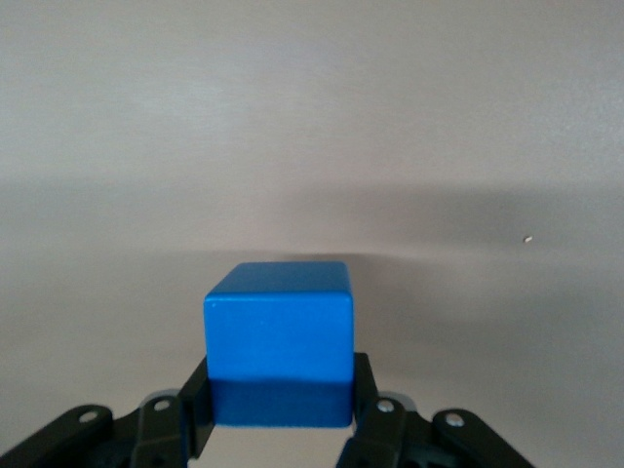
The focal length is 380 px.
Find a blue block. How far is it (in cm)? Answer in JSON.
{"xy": [278, 319], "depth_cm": 12.8}
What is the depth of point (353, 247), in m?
0.218
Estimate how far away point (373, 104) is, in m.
0.201
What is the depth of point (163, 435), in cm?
10.0
